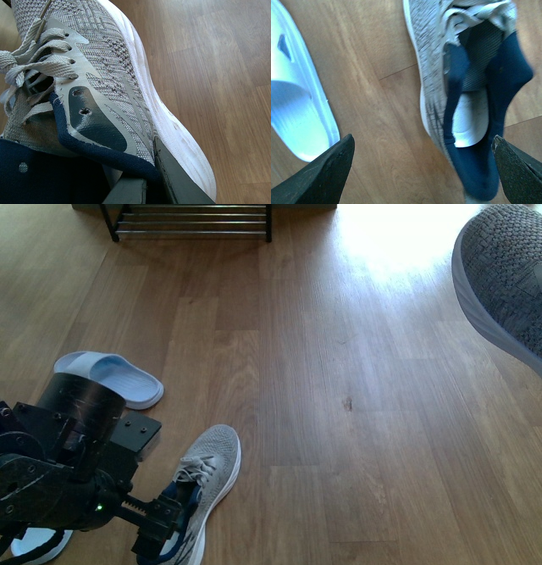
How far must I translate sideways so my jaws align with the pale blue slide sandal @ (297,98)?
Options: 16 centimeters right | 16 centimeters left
16 centimeters left
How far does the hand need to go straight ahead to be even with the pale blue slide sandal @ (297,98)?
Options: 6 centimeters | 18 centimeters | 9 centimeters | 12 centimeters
12 centimeters
